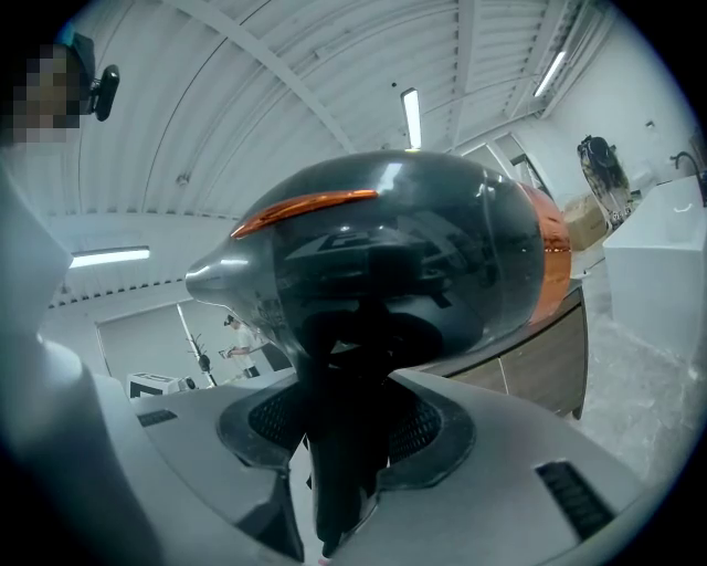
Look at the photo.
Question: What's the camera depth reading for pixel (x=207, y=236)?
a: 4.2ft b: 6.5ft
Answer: b

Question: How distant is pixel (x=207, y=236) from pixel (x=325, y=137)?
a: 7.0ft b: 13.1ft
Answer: a

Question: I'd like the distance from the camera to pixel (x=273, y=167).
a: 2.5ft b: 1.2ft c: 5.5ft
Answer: c

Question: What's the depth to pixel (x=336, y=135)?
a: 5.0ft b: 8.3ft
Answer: a

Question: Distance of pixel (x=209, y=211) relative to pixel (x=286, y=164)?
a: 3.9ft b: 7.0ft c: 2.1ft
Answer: a

